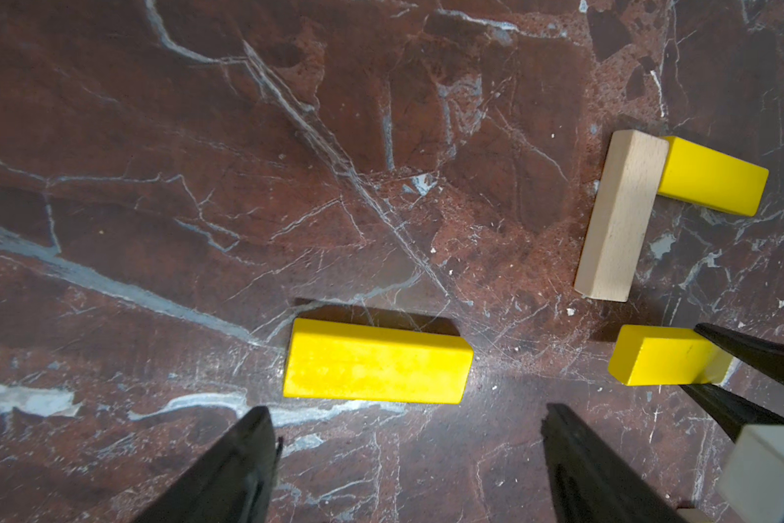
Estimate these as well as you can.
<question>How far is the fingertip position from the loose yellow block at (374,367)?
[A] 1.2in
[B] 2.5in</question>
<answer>B</answer>
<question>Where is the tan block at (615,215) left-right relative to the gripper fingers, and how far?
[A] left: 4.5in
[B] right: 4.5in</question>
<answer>B</answer>
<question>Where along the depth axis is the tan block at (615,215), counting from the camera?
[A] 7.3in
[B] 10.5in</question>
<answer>A</answer>
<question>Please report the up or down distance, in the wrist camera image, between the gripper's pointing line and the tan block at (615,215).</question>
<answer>up: 0.5in</answer>
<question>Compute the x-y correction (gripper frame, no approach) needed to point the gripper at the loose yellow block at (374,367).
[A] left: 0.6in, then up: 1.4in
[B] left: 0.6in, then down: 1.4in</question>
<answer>B</answer>
